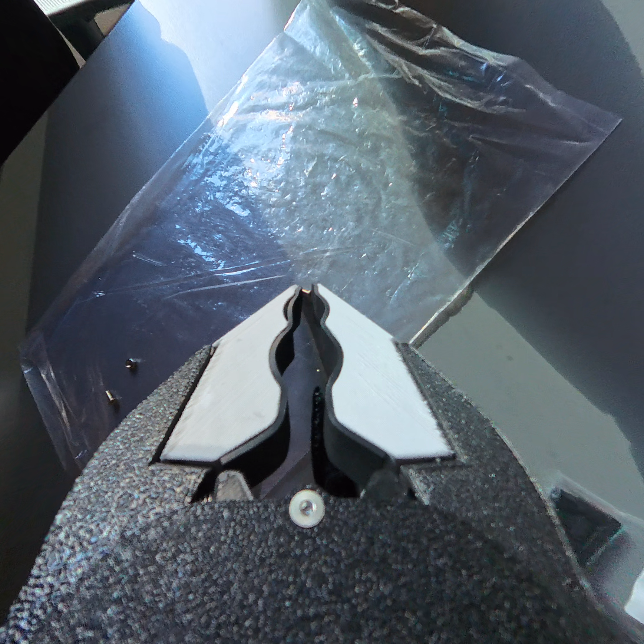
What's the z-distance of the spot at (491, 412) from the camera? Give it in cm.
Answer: 13.6cm.
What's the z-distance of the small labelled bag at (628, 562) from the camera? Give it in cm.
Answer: 12.1cm.
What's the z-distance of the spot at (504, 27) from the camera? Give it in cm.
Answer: 15.2cm.
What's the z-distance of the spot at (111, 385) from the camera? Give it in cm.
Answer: 17.0cm.
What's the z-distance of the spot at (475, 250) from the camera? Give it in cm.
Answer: 14.4cm.
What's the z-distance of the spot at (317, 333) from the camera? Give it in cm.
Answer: 15.2cm.
